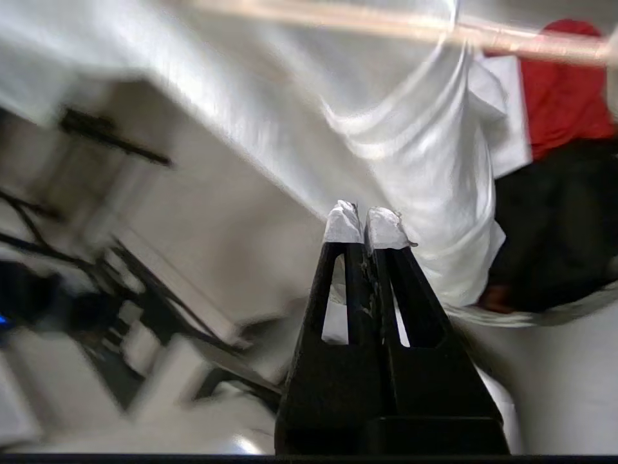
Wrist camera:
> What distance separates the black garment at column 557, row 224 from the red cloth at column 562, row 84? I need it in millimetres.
156 mm
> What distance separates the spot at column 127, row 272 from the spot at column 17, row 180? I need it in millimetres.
1525 mm
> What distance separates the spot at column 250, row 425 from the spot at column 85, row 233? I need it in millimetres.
1252 mm
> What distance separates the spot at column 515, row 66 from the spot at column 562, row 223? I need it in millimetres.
185 mm
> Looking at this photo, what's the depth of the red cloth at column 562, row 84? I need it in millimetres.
451 mm
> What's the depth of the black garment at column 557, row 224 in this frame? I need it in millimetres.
460 mm
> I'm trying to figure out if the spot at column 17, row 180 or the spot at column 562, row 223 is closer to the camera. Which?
the spot at column 562, row 223
